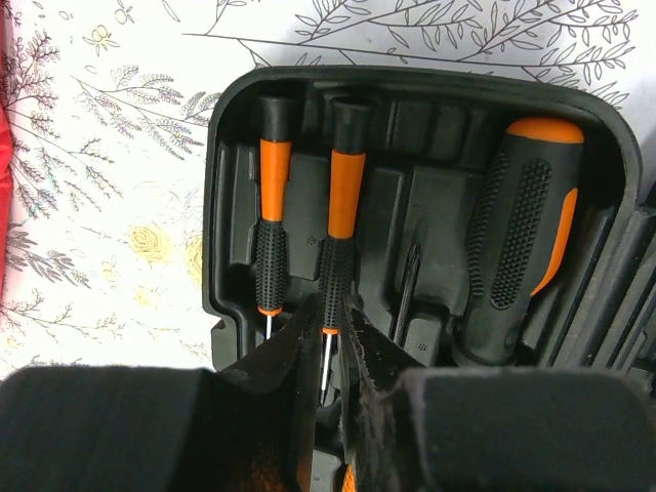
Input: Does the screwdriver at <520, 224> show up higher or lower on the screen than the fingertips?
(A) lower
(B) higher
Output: (B) higher
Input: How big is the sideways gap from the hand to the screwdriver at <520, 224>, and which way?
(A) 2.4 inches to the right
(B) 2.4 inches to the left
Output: (A) 2.4 inches to the right
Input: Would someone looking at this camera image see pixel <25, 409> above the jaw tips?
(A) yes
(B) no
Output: (B) no
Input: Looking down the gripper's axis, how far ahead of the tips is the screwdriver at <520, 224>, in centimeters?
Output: 0.6 centimeters.
